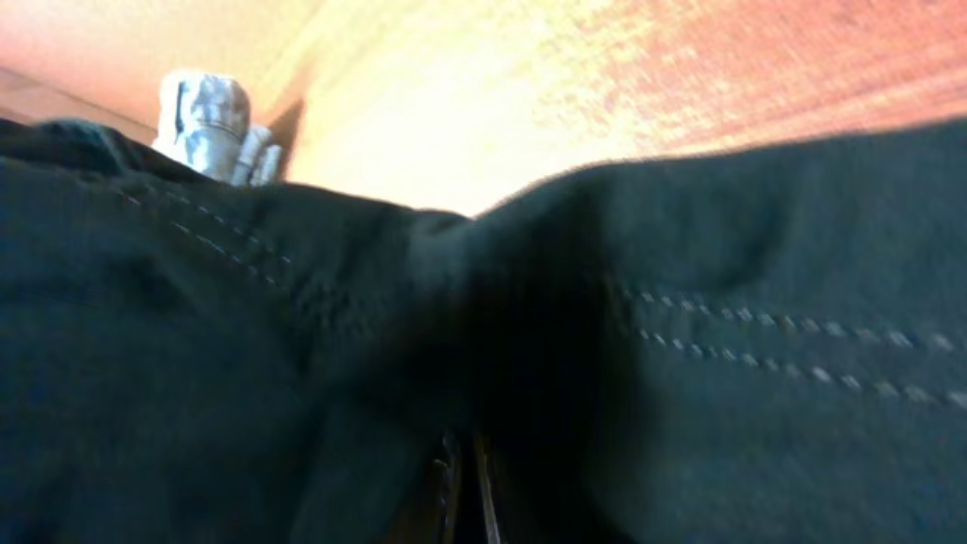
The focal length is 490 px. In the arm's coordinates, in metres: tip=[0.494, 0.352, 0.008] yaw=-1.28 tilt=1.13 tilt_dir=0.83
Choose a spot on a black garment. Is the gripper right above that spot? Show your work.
Black garment: pixel (683, 324)
Where the gripper would land: (536, 456)
Offset right in the image ~ 0.036 m
Offset up in the image ~ 0.022 m
Image right, in the arm's axes = (cos(yaw), sin(yaw)) = (cos(-1.28), sin(-1.28)) = (0.287, -0.958)
Image up, in the arm's axes = (-sin(yaw), cos(yaw)) = (0.958, 0.287)
Move = offset right * image right + offset up * image up = 0.036 * (0.287, -0.958) + 0.022 * (0.958, 0.287) = (0.031, -0.028) m
Goal = tip + move = (0.494, 0.352) + (0.031, -0.028) = (0.525, 0.324) m
Length of the move = sqrt(0.031**2 + (-0.028)**2) = 0.042 m
Lined up (within 0.02 m)? 0.042 >= 0.02, so no
